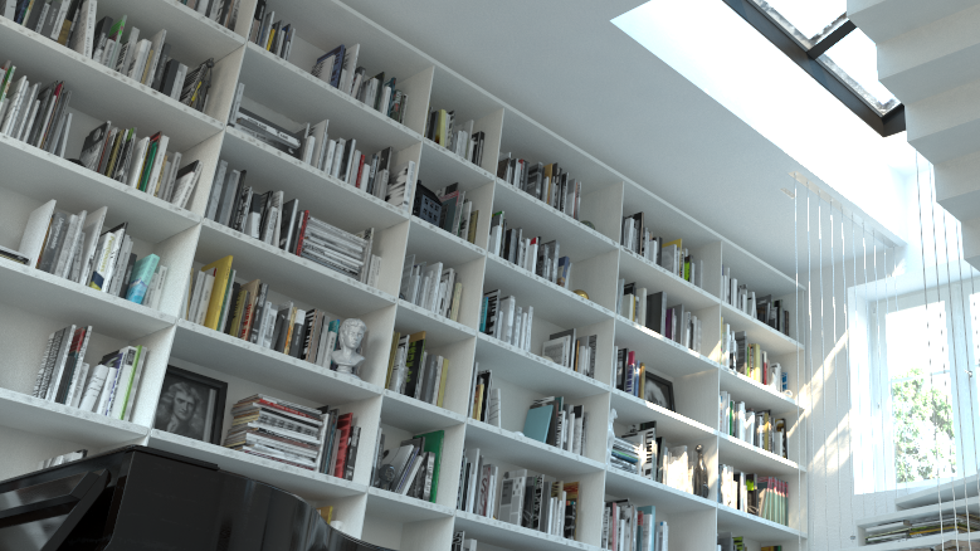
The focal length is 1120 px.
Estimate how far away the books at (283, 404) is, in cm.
406.4
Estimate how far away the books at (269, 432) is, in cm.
401.4
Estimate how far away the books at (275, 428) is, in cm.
403.2
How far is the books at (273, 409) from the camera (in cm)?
405.1
